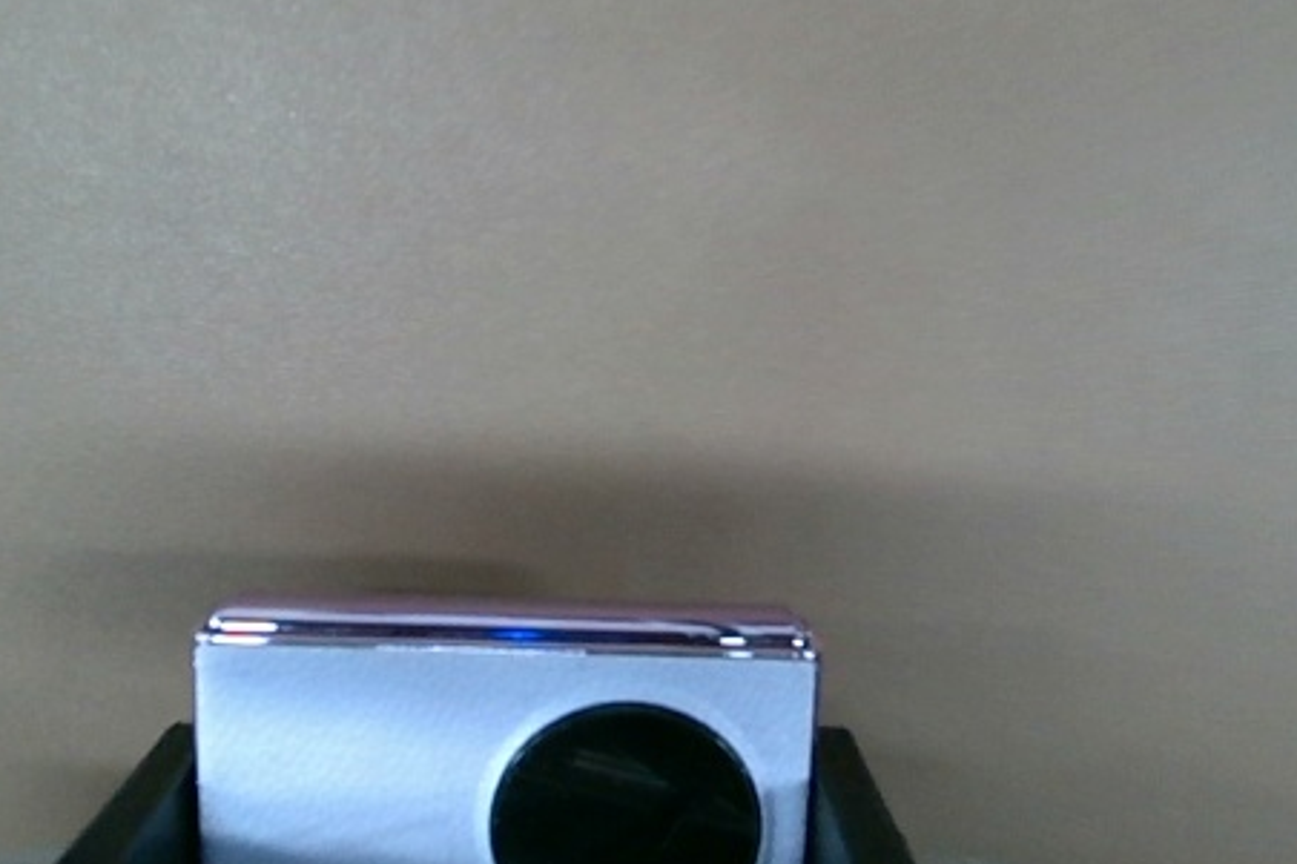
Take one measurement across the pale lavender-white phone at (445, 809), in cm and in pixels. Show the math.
Real span: about 7.0 cm
Edge pixels: (202, 809), (804, 809)
Span in the image = 804 - 202 = 602 px
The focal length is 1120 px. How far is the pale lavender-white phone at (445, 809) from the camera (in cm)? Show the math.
Distance = focal length * real span / span in the image = 1120 * 7.0 / 602 = 13.0 cm
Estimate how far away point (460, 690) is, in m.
0.127
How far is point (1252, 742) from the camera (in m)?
0.188
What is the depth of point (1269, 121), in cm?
18.5
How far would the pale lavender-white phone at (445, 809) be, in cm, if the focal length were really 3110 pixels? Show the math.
Distance = focal length * real span / span in the image = 3110 * 7.0 / 602 = 36.2 cm
